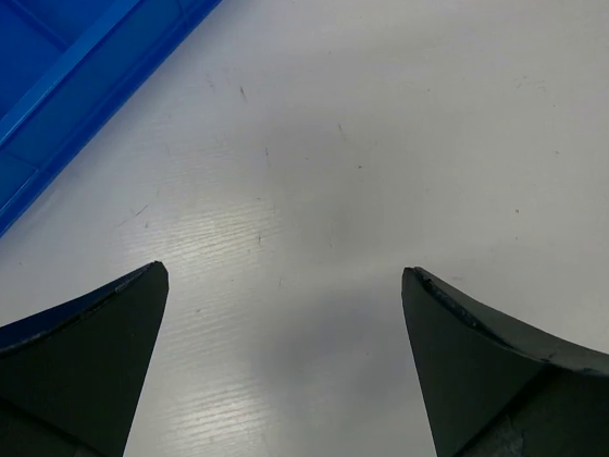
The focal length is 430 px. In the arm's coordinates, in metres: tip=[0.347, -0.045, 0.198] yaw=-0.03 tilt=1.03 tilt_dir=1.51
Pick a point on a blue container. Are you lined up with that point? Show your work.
Blue container: at (58, 37)
Where the gripper would land if lowered vertically: (281, 280)
Offset right in the image ≈ -0.182 m
Offset up in the image ≈ 0.190 m
Image right, in the arm's axes = (cos(yaw), sin(yaw)) = (cos(-0.03), sin(-0.03)) = (1.000, -0.030)
Image up, in the arm's axes = (-sin(yaw), cos(yaw)) = (0.030, 1.000)
Move = offset right · image right + offset up · image up = -0.182 · (1.000, -0.030) + 0.190 · (0.030, 1.000) = (-0.176, 0.195) m
Target = tip + move = (0.347, -0.045) + (-0.176, 0.195) = (0.171, 0.150) m
Distance to move = √((-0.176)² + 0.195²) = 0.263 m
Lined up (within 0.02 m)? 0.263 ≥ 0.02, so no
